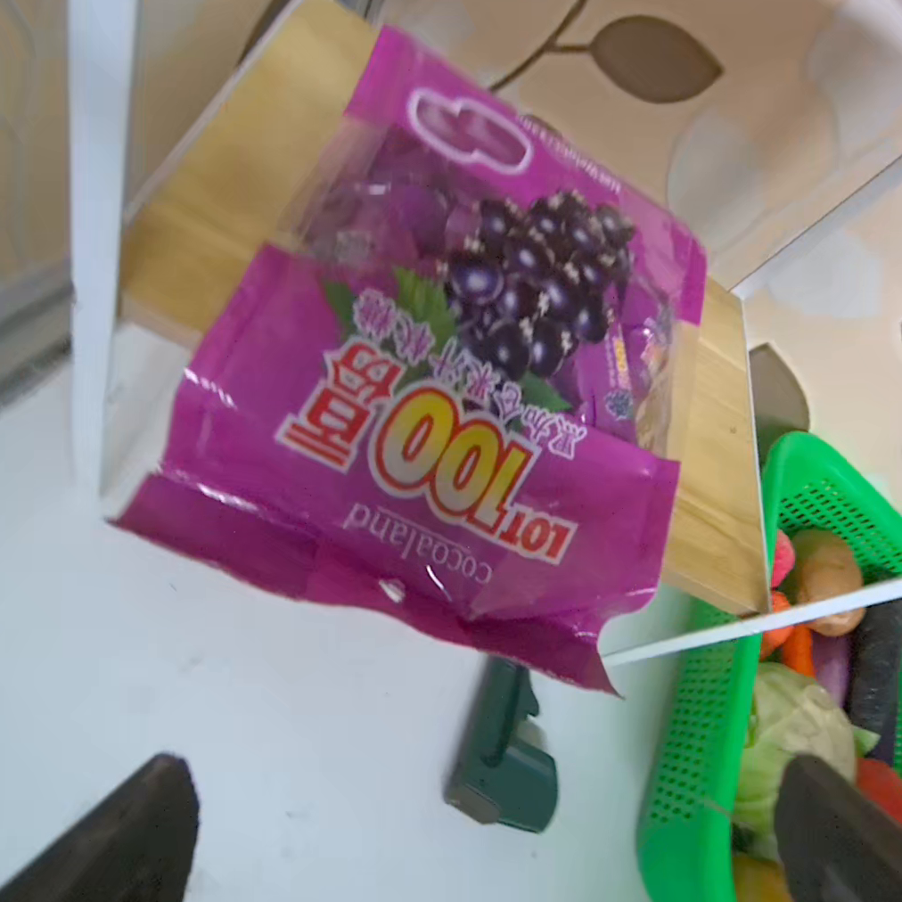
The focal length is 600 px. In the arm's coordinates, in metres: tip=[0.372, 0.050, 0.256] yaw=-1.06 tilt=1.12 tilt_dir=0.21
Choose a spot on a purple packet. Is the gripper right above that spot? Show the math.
Purple packet: at (422, 400)
Spot straight below the gripper: (204, 836)
Offset right in the image ~ -0.005 m, ignoring height (the point only appears right of the landing spot because of the viewpoint)
Offset up in the image ~ 0.083 m
Image right, in the arm's axes = (cos(yaw), sin(yaw)) = (cos(-1.06), sin(-1.06)) = (0.489, -0.872)
Image up, in the arm's axes = (-sin(yaw), cos(yaw)) = (0.872, 0.489)
Move = offset right * image right + offset up * image up = -0.005 * (0.489, -0.872) + 0.083 * (0.872, 0.489) = (0.070, 0.045) m
Target = tip + move = (0.372, 0.050) + (0.070, 0.045) = (0.442, 0.095) m
Length of the move = sqrt(0.070**2 + 0.045**2) = 0.083 m
Lined up (within 0.02 m)? 0.083 >= 0.02, so no
